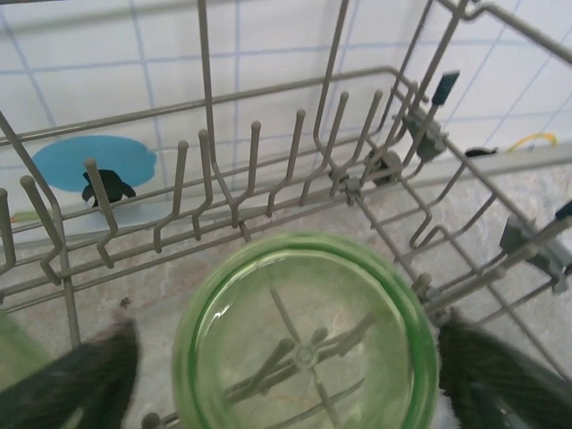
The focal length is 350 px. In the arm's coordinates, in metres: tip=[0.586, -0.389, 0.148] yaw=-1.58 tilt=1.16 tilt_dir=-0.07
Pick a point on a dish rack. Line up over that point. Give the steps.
Dish rack: pixel (533, 245)
Spot straight below the gripper: (258, 419)
Error right in the picture ≈ 0.143 m
Error up in the picture ≈ 0.073 m
Picture right, in the arm's axes = (cos(yaw), sin(yaw)) = (cos(-1.58), sin(-1.58)) = (-0.009, -1.000)
Picture up, in the arm's axes = (-sin(yaw), cos(yaw)) = (1.000, -0.009)
Move = error right × picture right + error up × picture up = 0.143 × (-0.009, -1.000) + 0.073 × (1.000, -0.009) = (0.072, -0.144) m
Target = tip + move = (0.586, -0.389) + (0.072, -0.144) = (0.658, -0.533) m
Length of the move = √(0.072² + (-0.144)²) = 0.161 m
Already lined up (within 0.02 m)? 0.161 ≥ 0.02, so no
